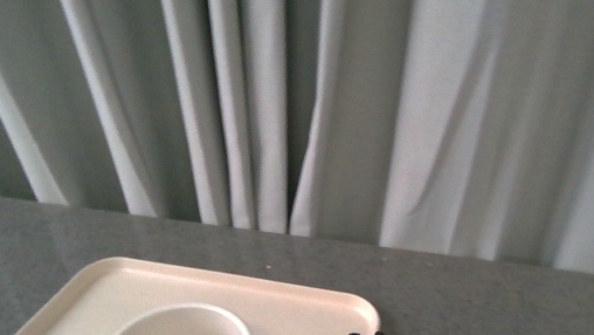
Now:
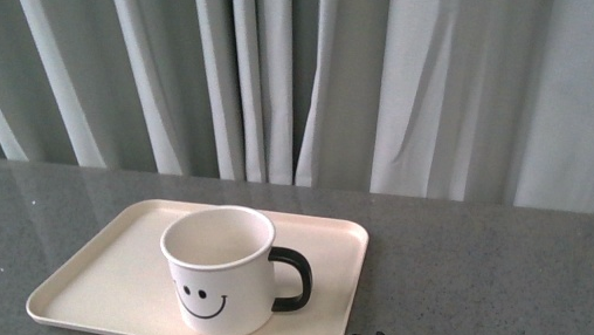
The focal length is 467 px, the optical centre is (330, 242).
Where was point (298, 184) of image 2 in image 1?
[294, 233]
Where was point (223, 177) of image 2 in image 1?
[205, 221]
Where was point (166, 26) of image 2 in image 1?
[131, 42]
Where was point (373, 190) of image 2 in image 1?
[384, 243]
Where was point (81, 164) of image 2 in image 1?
[38, 199]
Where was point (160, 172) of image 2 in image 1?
[131, 212]
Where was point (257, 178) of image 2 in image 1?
[245, 224]
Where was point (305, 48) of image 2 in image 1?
[303, 75]
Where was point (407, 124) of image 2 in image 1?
[429, 172]
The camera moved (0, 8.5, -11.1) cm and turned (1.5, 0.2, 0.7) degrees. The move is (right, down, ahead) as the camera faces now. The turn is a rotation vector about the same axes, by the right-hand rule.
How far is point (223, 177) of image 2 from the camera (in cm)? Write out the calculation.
In image 1: (205, 221)
Lens distortion: small
Corrected for the turn = (205, 221) rotated by (-1.5, -0.2, -0.7) degrees = (203, 235)
Parallax in y = 235 − 177 = 58 px
Pixels from centre = 235 − 242 = -7 px
Depth = (focal length × move down − pixels from centre × move ahead) ÷ parallax = (467 × 8.5 − (-7) × (-11.1)) ÷ 58 = (3969.5 − 77.7) ÷ 58 = 3891.8 ÷ 58 = 67.1 cm
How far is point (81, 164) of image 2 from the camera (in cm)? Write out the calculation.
In image 1: (38, 199)
Lens distortion: small
Corrected for the turn = (38, 199) rotated by (-1.5, -0.2, -0.7) degrees = (36, 215)
Parallax in y = 215 − 164 = 51 px
Pixels from centre = 215 − 242 = -27 px
Depth = (focal length × move down − pixels from centre × move ahead) ÷ parallax = (467 × 8.5 − (-27) × (-11.1)) ÷ 51 = (3969.5 − 299.7) ÷ 51 = 3669.8 ÷ 51 = 72.0 cm
